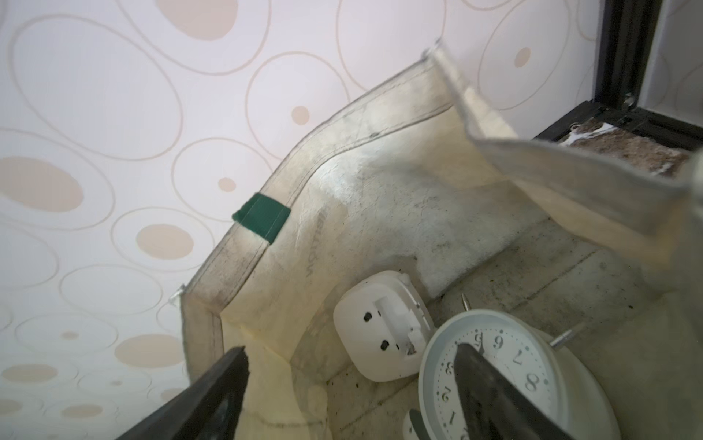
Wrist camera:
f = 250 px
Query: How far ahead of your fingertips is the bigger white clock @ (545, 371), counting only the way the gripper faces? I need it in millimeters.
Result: Only counting the approach direction, the bigger white clock @ (545, 371) is forward of the fingertip plane by 37 mm.
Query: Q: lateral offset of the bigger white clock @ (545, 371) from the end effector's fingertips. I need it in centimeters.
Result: Lining my fingers up with the bigger white clock @ (545, 371) takes a sideways move of 12.2 cm to the right.
